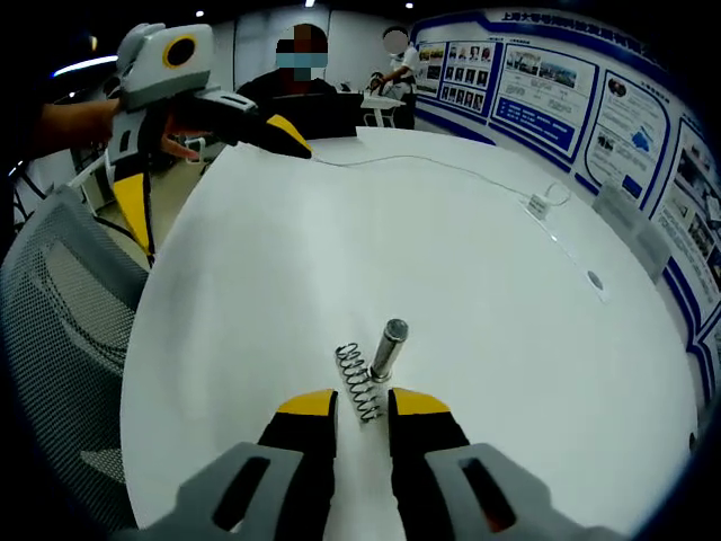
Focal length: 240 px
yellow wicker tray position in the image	can't see any yellow wicker tray
the spot at (227, 437) z distance from camera	4 inches
the spot at (219, 224) z distance from camera	9 inches
lens-to-counter seen at (473, 225) distance	11 inches
